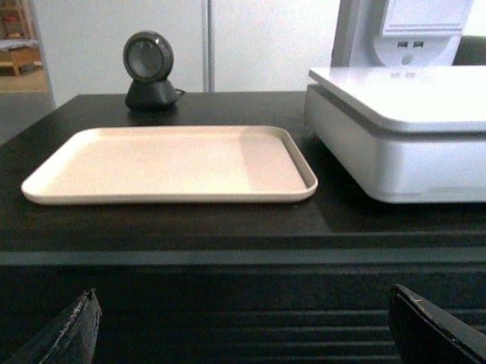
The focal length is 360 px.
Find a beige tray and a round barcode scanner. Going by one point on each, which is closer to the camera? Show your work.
Beige tray: pixel (206, 163), depth: about 44.4 cm
Round barcode scanner: pixel (147, 52), depth: about 64.7 cm
Comparison: 44.4 < 64.7
Answer: beige tray
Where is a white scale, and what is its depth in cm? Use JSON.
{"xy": [403, 128], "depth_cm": 28.4}
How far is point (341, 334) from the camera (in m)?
0.353
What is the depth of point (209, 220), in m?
0.331
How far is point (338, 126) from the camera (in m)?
0.393
